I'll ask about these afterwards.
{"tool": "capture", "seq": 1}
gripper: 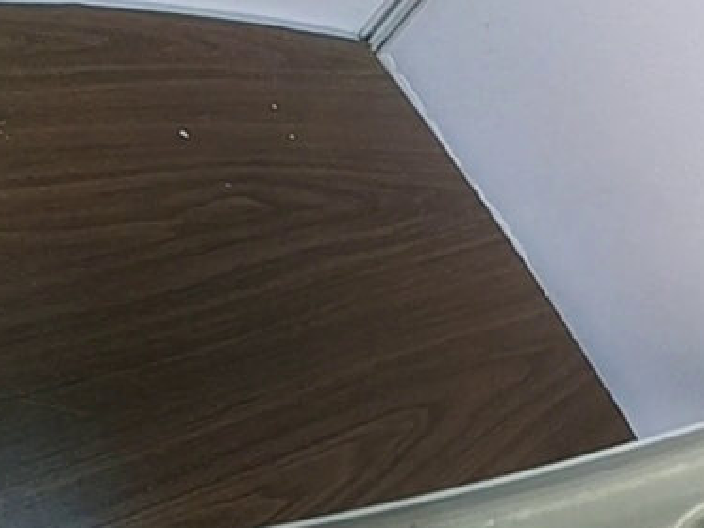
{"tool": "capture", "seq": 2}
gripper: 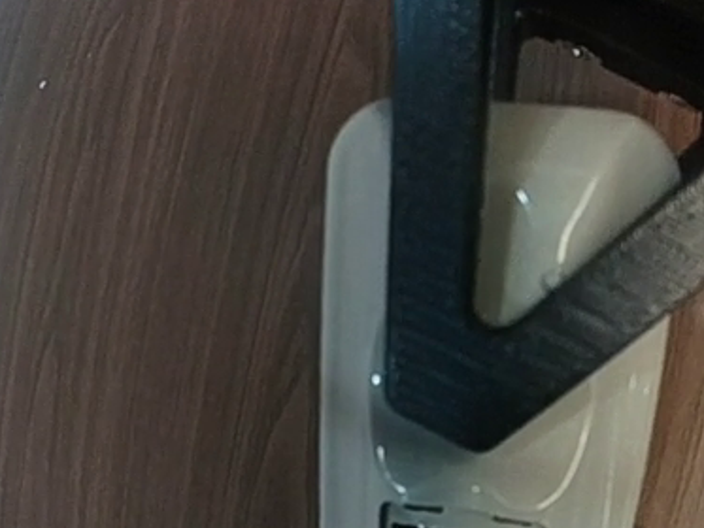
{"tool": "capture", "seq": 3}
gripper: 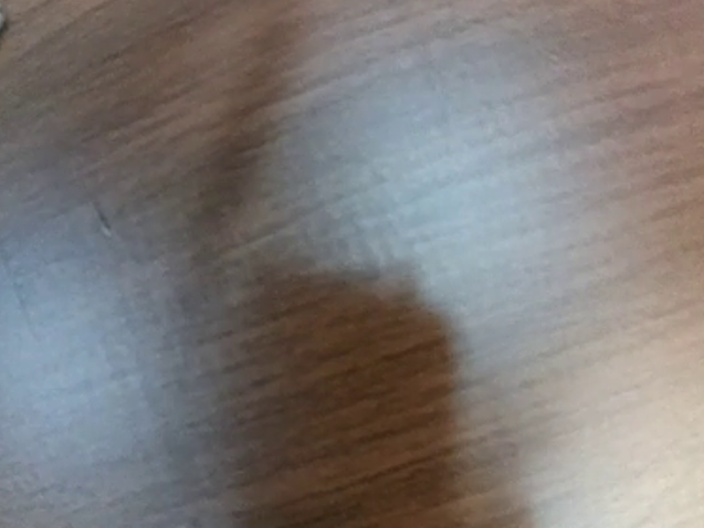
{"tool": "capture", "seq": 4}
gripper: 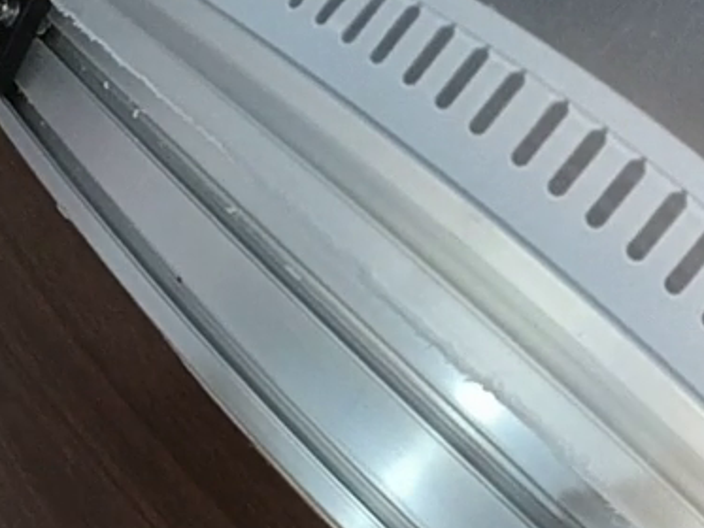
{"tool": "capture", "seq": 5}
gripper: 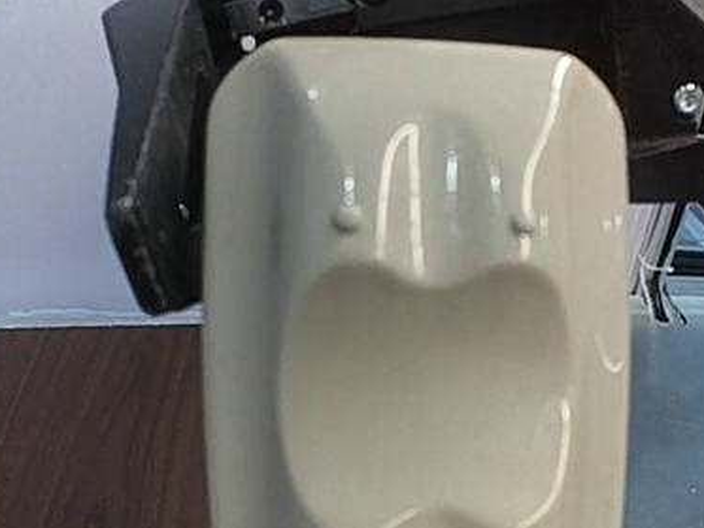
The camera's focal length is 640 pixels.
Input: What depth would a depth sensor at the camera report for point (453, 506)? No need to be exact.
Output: 59 mm
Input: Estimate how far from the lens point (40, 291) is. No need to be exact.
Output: 691 mm
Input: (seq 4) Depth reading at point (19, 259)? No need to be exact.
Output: 230 mm
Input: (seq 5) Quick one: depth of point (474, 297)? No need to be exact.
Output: 61 mm
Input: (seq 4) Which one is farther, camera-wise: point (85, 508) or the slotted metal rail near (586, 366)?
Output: Point (85, 508)
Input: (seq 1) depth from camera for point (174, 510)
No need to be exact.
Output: 287 mm
